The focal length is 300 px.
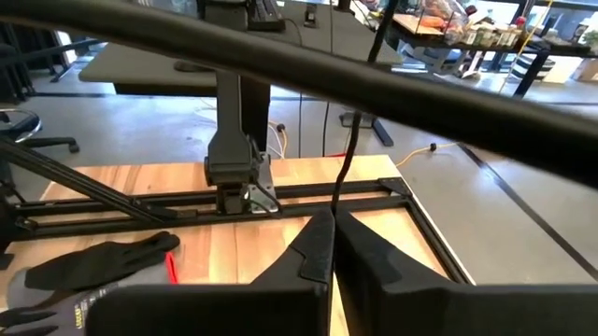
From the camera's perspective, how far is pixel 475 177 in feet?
6.907

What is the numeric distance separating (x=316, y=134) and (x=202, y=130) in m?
0.821

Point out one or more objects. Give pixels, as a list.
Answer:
- thin strand (348,160)

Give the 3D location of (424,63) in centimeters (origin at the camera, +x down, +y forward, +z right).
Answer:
(-104.3, 298.5, 119.2)

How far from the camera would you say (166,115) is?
2207 millimetres

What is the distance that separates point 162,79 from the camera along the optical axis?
0.707m

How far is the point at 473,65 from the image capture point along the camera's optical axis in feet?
11.638

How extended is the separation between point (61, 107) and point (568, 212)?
3525 millimetres

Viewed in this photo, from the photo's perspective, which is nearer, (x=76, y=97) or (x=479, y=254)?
(x=479, y=254)

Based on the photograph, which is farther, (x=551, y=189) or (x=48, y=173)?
(x=551, y=189)

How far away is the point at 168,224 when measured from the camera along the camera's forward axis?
53.6 cm

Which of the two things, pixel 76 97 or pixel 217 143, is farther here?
pixel 76 97

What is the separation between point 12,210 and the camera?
1.555ft

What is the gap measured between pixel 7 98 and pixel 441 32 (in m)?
2.889

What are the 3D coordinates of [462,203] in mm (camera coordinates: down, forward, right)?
(216, 1883, 986)

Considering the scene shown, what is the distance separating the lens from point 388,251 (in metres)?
0.071

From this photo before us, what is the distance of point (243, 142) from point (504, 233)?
181.2cm

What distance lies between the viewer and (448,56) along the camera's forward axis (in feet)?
9.118
